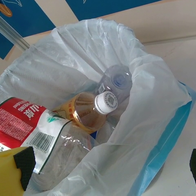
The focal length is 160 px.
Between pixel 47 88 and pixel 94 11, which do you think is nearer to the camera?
pixel 47 88

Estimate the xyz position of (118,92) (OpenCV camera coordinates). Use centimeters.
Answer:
(3.4, -0.8, 26.6)

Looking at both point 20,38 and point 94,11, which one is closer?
point 94,11

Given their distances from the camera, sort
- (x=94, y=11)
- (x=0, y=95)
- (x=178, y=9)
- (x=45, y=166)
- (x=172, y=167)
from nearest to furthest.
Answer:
(x=45, y=166) → (x=0, y=95) → (x=172, y=167) → (x=178, y=9) → (x=94, y=11)

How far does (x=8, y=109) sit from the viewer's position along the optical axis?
22.6 cm

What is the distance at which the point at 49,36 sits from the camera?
288 mm

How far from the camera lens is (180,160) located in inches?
12.91

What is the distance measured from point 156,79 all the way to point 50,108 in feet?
0.901

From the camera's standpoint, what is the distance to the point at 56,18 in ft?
2.091

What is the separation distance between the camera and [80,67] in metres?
0.321

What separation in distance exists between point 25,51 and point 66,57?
0.071 m

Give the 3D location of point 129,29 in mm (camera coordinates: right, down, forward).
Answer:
(37, -79, 183)

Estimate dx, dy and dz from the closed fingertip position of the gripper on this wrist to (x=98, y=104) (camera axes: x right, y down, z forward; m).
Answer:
(-0.008, -0.025, 0.136)

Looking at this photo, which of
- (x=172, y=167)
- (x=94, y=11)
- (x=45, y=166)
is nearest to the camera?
(x=45, y=166)

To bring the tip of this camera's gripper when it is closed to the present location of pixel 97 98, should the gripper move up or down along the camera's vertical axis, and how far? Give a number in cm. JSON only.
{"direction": "up", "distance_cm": 3.3}

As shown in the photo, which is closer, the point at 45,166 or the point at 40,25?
the point at 45,166

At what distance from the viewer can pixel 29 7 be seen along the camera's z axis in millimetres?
632

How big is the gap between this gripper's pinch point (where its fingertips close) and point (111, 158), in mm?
36

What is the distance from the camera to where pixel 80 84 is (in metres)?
0.355

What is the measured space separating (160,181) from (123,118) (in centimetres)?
28.1

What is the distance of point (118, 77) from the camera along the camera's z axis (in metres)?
0.262

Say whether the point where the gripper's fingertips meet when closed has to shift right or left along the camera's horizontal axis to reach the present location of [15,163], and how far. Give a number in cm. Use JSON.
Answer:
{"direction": "left", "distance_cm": 4.8}

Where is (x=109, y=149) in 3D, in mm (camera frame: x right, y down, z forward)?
(9, 39, 122)

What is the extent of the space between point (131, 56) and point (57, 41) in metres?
0.175

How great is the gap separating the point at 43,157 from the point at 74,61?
0.600 ft

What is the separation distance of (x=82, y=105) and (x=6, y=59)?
0.723 m

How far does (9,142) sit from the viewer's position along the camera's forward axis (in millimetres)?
209
